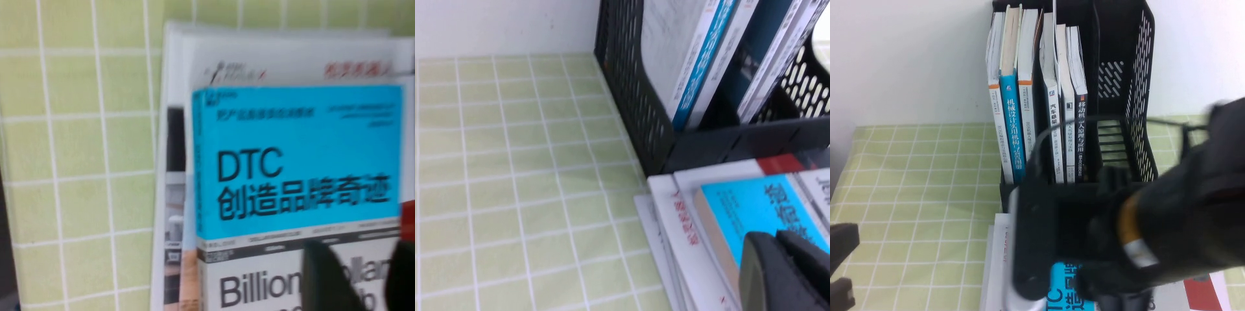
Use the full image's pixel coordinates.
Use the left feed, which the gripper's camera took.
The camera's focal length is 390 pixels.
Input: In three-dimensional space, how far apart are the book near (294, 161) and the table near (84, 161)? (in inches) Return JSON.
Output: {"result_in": 6.4}
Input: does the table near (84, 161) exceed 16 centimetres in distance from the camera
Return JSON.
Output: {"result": true}
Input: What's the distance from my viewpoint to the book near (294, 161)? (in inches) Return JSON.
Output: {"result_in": 11.6}
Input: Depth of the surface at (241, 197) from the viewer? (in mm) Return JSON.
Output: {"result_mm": 285}
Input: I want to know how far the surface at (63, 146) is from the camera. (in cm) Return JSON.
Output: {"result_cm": 30.3}
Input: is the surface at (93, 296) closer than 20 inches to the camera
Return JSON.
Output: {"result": true}
